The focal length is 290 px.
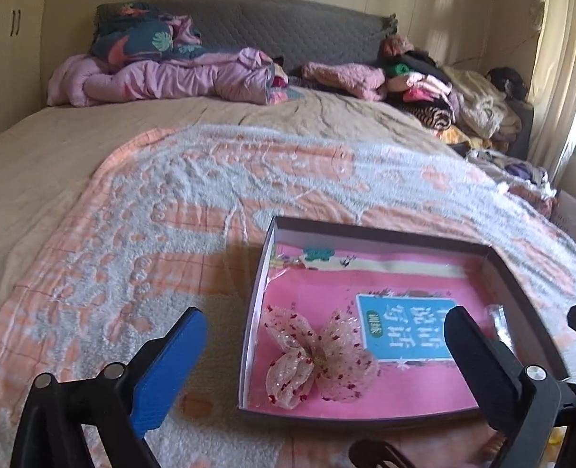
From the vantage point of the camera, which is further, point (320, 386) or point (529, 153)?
point (529, 153)

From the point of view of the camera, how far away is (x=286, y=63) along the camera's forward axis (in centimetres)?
165.1

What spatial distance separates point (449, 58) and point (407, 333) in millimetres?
2517

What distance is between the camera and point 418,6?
62.36 inches

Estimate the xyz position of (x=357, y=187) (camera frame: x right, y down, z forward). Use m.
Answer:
(0.125, -0.085, 0.513)

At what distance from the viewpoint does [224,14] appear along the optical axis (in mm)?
1475

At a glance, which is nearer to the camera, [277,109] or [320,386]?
[320,386]

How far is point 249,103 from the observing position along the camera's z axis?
41.22 inches

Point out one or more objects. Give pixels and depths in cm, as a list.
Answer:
- blanket [134,223]: 34.9 cm
- blue card [400,327]: 25.2 cm
- gauze bow [320,358]: 19.6 cm
- box [255,304]: 23.4 cm

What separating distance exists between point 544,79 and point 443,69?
718 millimetres

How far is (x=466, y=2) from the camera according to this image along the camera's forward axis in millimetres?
1491

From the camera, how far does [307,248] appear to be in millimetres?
345

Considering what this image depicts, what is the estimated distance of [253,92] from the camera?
1.019m

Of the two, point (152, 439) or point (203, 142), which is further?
point (203, 142)

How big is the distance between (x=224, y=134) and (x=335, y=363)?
0.573 metres

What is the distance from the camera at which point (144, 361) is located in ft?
0.237

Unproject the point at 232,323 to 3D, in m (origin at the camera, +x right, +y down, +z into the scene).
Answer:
(-0.050, 0.079, 0.248)

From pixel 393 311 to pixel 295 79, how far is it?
168.6 cm
